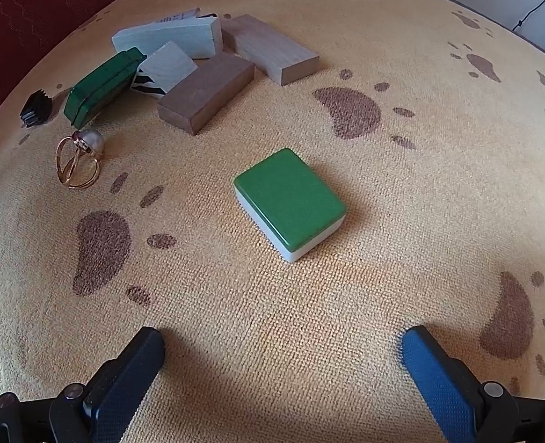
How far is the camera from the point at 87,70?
20.4 cm

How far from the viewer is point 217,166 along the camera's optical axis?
0.466 feet

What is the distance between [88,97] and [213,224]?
110 mm

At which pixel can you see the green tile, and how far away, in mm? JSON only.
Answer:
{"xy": [290, 203], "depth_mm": 111}

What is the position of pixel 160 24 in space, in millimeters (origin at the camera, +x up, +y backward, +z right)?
(150, -168, -85)

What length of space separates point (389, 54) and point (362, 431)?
9.62 inches

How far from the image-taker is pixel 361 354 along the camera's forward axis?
0.335 feet

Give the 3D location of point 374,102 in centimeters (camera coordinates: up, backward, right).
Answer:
(7.5, -16.0, 6.2)

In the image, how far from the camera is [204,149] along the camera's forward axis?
0.15 meters

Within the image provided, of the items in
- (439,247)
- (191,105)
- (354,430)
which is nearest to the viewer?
(354,430)

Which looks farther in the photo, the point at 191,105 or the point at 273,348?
the point at 191,105

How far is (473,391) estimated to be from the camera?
0.06 metres

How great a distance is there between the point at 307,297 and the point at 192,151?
96mm

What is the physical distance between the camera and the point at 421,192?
132 mm

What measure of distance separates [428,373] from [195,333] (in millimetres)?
91

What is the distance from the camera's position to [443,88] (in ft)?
0.56

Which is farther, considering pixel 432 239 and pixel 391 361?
pixel 432 239

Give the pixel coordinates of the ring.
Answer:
[78,162]

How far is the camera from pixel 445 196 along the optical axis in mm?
131
